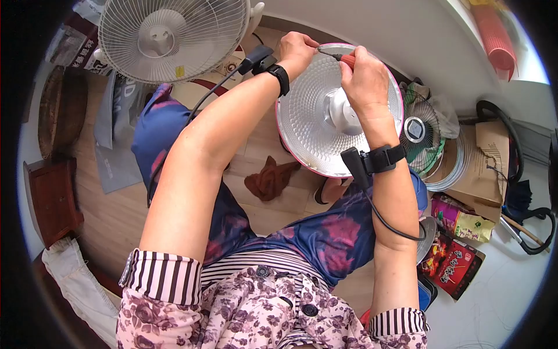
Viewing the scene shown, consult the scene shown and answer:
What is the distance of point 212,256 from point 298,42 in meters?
0.46

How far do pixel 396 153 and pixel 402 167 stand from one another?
0.082 feet

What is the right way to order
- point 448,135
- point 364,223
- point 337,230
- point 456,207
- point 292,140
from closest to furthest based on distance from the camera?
point 364,223 → point 337,230 → point 292,140 → point 448,135 → point 456,207

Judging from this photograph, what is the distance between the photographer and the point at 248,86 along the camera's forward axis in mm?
222

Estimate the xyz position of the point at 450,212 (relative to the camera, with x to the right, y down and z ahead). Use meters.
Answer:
(1.007, 0.249, 0.764)

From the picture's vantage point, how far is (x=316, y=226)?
0.42 m

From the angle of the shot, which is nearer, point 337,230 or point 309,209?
point 337,230

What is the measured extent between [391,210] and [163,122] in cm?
34.3

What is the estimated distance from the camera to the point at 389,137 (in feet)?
0.74

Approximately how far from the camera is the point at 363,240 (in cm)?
32.1

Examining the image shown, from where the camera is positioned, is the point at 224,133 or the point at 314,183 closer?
the point at 224,133

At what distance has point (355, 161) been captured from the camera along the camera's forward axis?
27.2 centimetres

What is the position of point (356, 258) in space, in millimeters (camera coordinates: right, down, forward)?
(140, 180, 332)

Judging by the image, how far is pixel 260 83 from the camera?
9.25 inches

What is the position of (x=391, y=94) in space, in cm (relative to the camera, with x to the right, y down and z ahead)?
(28.0, -21.6, 40.3)

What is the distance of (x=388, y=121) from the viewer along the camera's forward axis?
230 millimetres

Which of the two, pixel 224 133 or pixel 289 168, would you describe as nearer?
pixel 224 133

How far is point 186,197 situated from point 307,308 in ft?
0.73

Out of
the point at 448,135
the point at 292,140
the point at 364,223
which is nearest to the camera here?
the point at 364,223

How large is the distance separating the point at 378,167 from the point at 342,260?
0.750ft

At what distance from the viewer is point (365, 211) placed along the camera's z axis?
340 mm

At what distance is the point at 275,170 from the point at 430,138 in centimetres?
68.3

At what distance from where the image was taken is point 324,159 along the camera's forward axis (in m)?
0.46
